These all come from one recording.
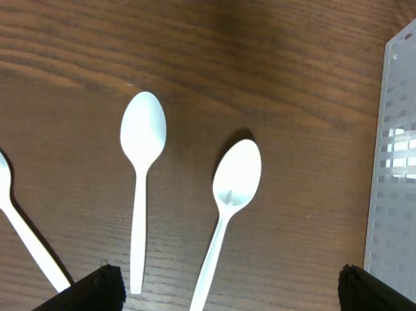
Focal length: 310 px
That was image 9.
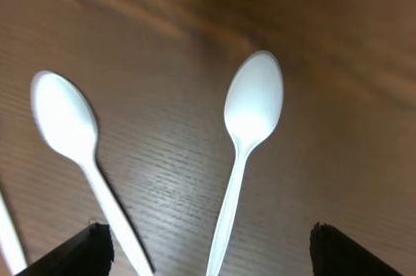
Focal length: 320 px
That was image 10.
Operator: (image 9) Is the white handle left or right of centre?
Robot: Left
